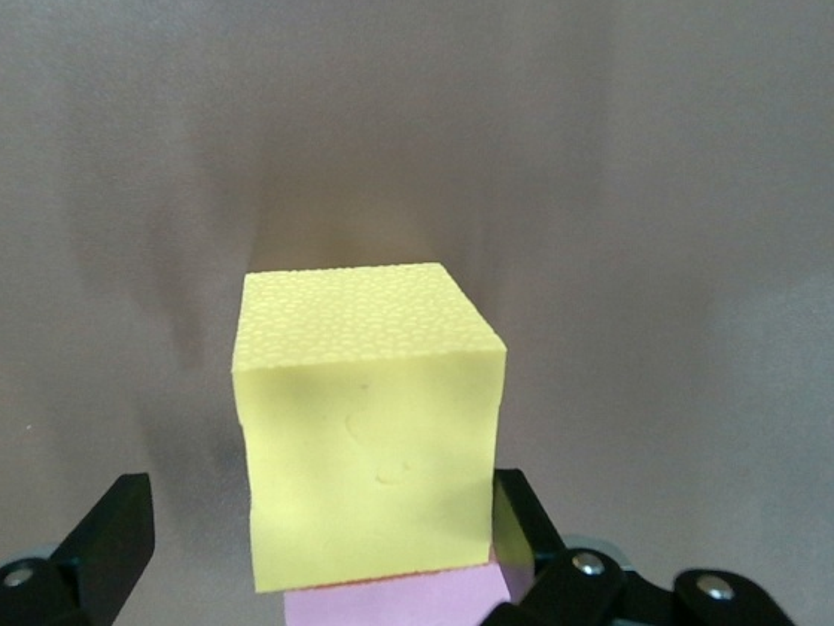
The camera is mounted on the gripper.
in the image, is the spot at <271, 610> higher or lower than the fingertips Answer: lower
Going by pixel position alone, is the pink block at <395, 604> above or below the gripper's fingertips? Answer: below
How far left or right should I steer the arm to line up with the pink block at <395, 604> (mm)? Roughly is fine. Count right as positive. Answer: +20
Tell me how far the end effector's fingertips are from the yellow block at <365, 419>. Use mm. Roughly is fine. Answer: 49
